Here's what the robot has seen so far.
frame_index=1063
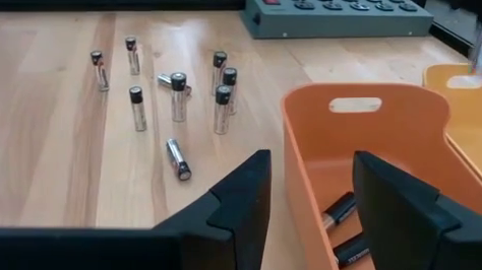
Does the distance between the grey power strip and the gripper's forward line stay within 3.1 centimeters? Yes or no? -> yes
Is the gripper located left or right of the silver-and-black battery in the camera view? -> right
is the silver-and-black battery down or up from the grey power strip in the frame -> down
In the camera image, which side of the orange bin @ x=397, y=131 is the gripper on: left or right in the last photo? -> left
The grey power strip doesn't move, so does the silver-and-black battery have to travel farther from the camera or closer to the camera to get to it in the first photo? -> farther
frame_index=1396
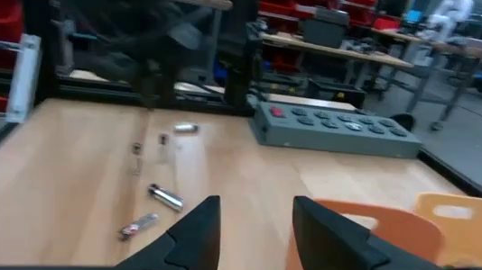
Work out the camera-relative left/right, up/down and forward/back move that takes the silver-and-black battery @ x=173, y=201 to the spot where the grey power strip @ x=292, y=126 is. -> right 17.4 centimeters; up 10.4 centimeters; forward 17.1 centimeters
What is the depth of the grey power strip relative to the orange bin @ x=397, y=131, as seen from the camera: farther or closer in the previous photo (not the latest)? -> farther
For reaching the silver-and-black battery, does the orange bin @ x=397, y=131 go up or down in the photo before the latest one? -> up
